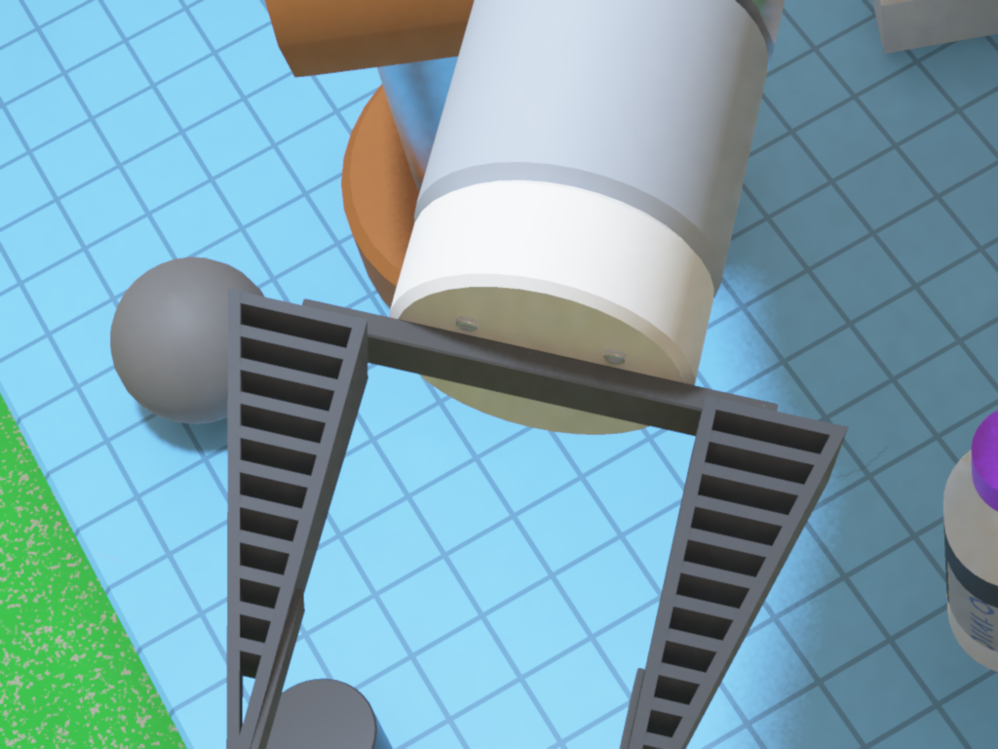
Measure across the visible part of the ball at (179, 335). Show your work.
True size: about 5.5 cm
Edge pixels: (156, 415), (203, 258)
Apparent size = sqrt((203 - 156)^2 + (415 - 258)^2) = 164 px
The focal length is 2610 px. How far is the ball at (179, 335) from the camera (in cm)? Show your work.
Depth = focal length * true size / apparent size = 2610 * 5.5 / 164 = 87.5 cm
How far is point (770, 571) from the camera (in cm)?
56.5
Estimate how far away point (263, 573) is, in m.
0.56
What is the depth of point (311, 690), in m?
0.80
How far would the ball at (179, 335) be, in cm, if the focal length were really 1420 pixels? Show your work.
Depth = focal length * true size / apparent size = 1420 * 5.5 / 164 = 47.6 cm
